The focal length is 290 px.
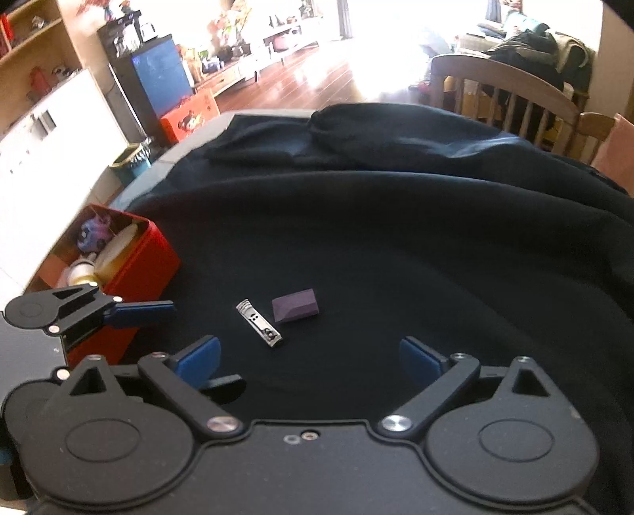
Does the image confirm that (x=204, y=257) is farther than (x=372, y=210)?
Yes

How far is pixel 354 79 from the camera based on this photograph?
2.42m

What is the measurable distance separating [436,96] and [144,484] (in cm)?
94.6

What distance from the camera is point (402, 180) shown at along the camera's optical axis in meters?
0.25

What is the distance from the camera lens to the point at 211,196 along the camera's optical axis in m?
0.31

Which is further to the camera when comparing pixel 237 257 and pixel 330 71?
pixel 330 71

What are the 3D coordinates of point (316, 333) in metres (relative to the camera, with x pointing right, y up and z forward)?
(0.004, -0.051, 0.237)

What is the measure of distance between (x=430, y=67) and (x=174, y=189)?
746 mm

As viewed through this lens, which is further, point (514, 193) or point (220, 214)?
point (220, 214)

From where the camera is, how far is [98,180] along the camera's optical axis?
1.57 metres

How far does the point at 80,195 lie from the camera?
4.833 ft

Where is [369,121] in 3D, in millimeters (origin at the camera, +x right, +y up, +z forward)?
(75, 191, 339)

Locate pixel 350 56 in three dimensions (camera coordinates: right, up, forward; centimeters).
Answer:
(48.5, 263.4, 290.6)

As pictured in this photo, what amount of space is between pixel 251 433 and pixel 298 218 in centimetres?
25.3

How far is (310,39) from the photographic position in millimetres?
3057

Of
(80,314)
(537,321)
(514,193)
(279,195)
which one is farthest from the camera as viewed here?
(279,195)

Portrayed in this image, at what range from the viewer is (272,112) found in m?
0.47

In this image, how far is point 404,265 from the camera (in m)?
0.25

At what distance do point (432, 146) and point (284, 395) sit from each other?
0.967 ft

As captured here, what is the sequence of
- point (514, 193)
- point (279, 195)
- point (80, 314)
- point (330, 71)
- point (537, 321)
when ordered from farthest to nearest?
point (330, 71), point (279, 195), point (514, 193), point (537, 321), point (80, 314)

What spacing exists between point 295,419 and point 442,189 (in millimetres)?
226

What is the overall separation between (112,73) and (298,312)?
2.33 m

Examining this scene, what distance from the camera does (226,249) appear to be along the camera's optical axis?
30.4 cm
